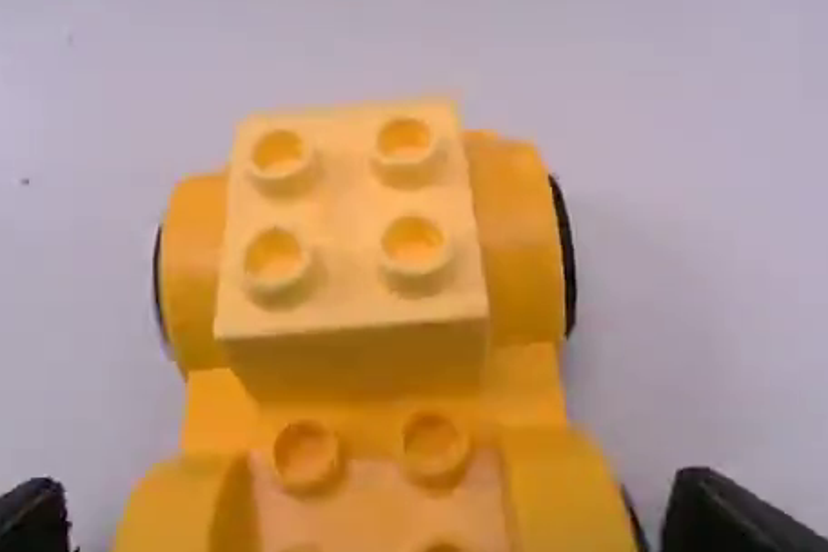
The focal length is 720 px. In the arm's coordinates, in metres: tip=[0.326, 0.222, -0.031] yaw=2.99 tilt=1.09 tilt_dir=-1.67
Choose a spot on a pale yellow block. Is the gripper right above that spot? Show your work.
Pale yellow block: at (354, 216)
Going straight down, the gripper lands at: (370, 514)
Offset right in the picture ≈ 0.001 m
Offset up in the picture ≈ 0.027 m
Picture right, in the arm's axes = (cos(yaw), sin(yaw)) = (cos(2.99), sin(2.99)) = (-0.989, 0.151)
Picture up, in the arm's axes = (-sin(yaw), cos(yaw)) = (-0.151, -0.989)
Move = offset right × picture right + offset up × picture up = 0.001 × (-0.989, 0.151) + 0.027 × (-0.151, -0.989) = (-0.005, -0.027) m
Goal = tip + move = (0.326, 0.222) + (-0.005, -0.027) = (0.321, 0.195) m
Distance to move = √((-0.005)² + (-0.027)²) = 0.027 m
Lined up (within 0.02 m)? 0.027 ≥ 0.02, so no
